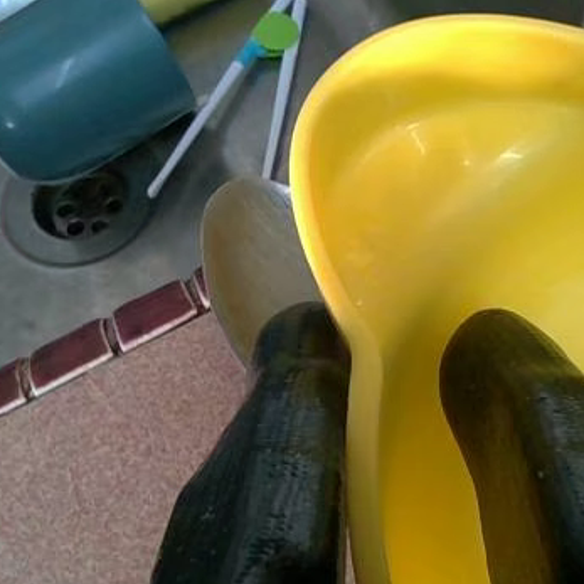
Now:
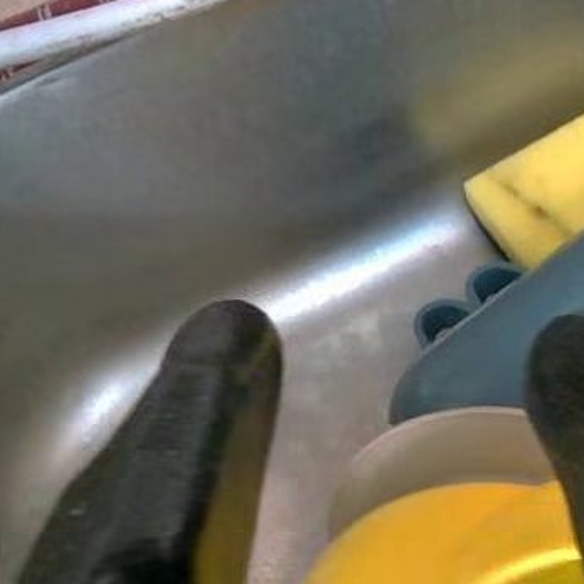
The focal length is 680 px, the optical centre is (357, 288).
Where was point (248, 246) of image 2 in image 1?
out of view
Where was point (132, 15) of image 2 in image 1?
out of view
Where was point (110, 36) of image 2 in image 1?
out of view
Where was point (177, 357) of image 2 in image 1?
on the gripper
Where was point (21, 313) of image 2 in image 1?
out of view
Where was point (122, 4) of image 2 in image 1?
out of view
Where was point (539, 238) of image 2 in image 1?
out of view
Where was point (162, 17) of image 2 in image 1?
out of view
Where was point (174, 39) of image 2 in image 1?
out of view
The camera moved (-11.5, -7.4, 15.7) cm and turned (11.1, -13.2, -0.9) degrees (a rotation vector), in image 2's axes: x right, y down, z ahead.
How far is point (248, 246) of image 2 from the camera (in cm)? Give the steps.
Match in image 1: out of view, so can't triangulate
Estimated depth ≈ 27.6 cm
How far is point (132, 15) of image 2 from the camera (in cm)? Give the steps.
Match in image 1: out of view, so can't triangulate
Estimated depth ≈ 19.6 cm
